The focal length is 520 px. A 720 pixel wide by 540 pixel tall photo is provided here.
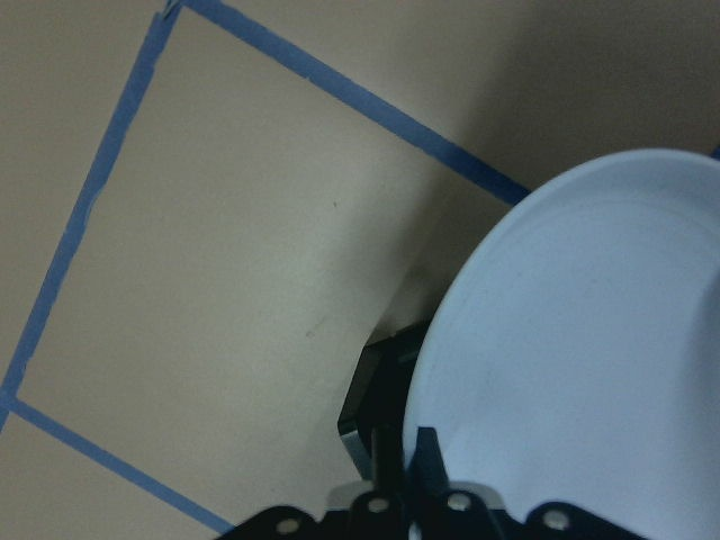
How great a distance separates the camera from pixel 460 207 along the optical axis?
9.22 inches

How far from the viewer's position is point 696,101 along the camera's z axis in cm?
21.5

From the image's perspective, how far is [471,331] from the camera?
184mm

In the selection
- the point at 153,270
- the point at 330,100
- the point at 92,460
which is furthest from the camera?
the point at 92,460

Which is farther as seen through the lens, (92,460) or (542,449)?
(92,460)

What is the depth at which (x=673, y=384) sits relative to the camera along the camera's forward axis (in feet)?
0.670

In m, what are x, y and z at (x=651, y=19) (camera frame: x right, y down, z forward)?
(0.117, -0.102, 0.210)

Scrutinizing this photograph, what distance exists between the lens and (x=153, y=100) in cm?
23.8

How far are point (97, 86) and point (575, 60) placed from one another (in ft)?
0.693

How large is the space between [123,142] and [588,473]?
0.810ft

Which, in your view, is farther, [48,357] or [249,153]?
[48,357]

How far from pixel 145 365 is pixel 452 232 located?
0.558ft

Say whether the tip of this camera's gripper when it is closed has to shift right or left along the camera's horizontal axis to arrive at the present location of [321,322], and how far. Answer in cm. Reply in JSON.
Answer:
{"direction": "left", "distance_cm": 3.3}

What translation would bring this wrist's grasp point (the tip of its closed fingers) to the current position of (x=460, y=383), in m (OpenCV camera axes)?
(0.022, -0.018, 0.024)

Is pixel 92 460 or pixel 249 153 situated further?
pixel 92 460

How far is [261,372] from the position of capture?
264 millimetres

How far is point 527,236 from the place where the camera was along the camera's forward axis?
7.14 inches

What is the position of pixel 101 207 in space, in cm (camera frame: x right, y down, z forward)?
(-12.6, -3.1, 25.2)

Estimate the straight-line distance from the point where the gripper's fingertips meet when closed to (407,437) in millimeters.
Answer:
16

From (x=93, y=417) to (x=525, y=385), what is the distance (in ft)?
0.741

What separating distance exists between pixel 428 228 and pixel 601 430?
10.9 cm

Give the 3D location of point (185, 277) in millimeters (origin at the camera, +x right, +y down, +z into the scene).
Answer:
(-87, 3, 256)

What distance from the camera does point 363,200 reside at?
0.238 metres

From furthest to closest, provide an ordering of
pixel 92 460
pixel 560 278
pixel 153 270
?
1. pixel 92 460
2. pixel 153 270
3. pixel 560 278

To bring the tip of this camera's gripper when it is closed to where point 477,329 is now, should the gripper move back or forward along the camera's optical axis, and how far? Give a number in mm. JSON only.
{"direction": "forward", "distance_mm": 25}

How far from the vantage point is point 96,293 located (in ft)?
0.864

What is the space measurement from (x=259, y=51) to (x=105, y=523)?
27.0cm
